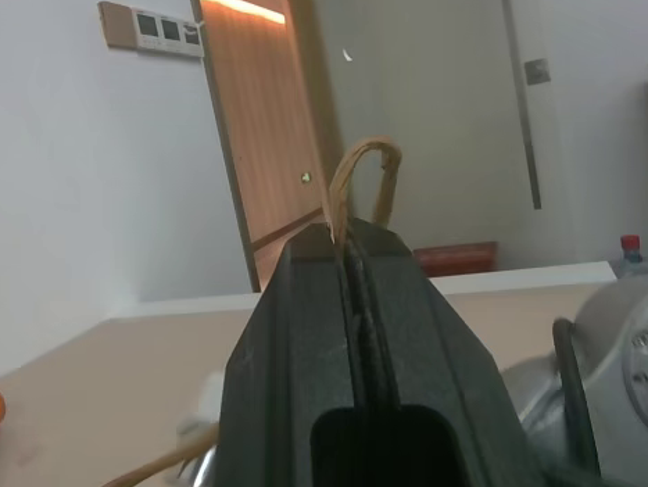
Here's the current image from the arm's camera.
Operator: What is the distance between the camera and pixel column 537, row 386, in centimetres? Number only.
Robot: 21.1
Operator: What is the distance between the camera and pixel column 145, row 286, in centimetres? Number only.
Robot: 98.1
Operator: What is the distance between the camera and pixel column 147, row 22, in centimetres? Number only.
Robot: 106.3
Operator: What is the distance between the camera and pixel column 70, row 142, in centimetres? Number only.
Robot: 86.2
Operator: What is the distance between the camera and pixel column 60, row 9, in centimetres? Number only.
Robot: 86.5
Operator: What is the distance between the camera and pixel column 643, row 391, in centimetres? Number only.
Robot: 19.8
